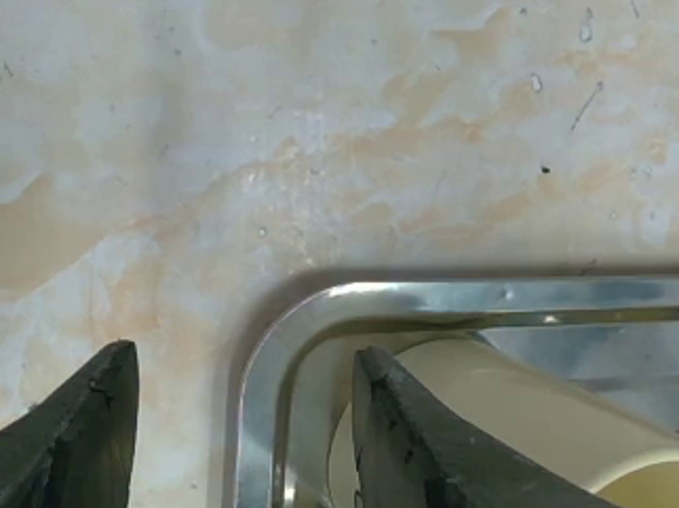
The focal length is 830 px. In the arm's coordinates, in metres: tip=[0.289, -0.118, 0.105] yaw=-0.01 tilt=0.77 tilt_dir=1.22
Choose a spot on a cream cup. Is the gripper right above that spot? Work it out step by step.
Cream cup: at (547, 431)
Where the gripper would land: (149, 282)
Gap right in the image ≈ 0.085 m
Gap up in the image ≈ -0.030 m
Image right, in the arm's axes = (cos(yaw), sin(yaw)) = (cos(-0.01), sin(-0.01)) = (1.000, -0.010)
Image up, in the arm's axes = (-sin(yaw), cos(yaw)) = (0.010, 1.000)
Move = gap right × image right + gap up × image up = 0.085 × (1.000, -0.010) + (-0.030) × (0.010, 1.000) = (0.085, -0.031) m
New position = tip + move = (0.289, -0.118) + (0.085, -0.031) = (0.374, -0.149) m
Distance to move = √(0.085² + (-0.031)²) = 0.090 m
Lined up (within 0.02 m)? 0.090 ≥ 0.02, so no
